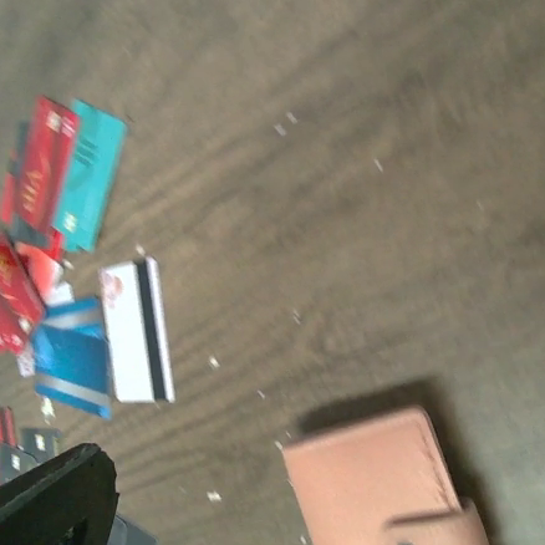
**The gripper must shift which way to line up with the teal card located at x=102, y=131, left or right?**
Left, I think.

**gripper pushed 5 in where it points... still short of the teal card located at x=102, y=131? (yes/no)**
yes

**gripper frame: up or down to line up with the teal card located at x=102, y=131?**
In the end effector's frame, pointing straight at the teal card located at x=102, y=131 requires the gripper to move up.

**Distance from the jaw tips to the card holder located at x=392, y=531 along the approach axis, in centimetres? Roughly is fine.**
About 7 cm.

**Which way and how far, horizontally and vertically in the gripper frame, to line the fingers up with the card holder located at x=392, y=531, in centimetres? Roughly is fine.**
It's 2 cm to the right and 10 cm down.

